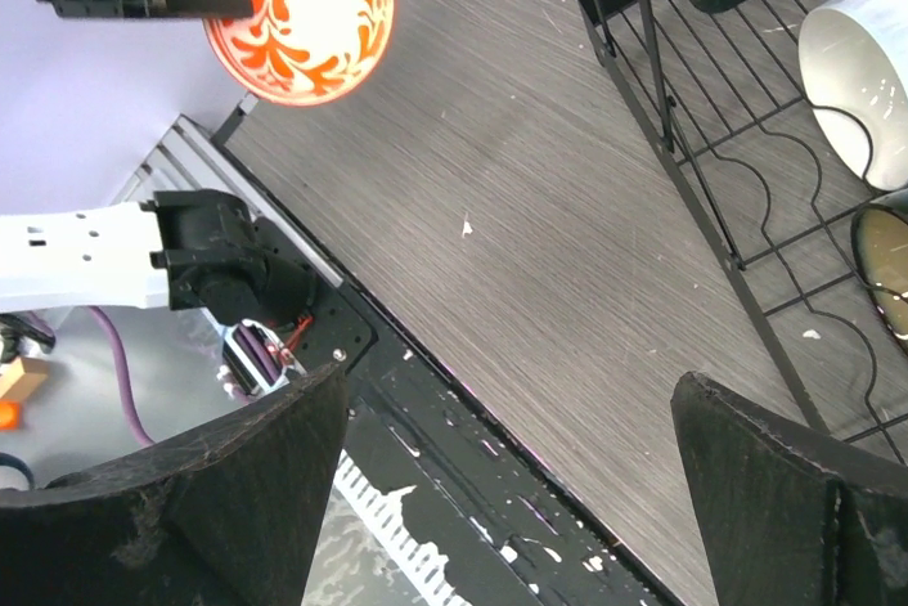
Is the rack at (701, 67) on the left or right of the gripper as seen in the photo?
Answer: From what I can see, right.
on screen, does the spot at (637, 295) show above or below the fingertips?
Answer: In the picture, the spot at (637, 295) is above the fingertips.
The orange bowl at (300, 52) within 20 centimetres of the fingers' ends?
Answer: no
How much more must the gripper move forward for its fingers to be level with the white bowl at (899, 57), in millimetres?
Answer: About 191 millimetres, forward only.
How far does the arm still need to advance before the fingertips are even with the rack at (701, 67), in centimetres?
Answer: About 35.0 centimetres, forward only.
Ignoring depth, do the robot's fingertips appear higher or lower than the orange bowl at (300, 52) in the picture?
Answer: In the picture, the robot's fingertips appear lower than the orange bowl at (300, 52).
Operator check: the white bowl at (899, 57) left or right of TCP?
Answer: I'm going with right.
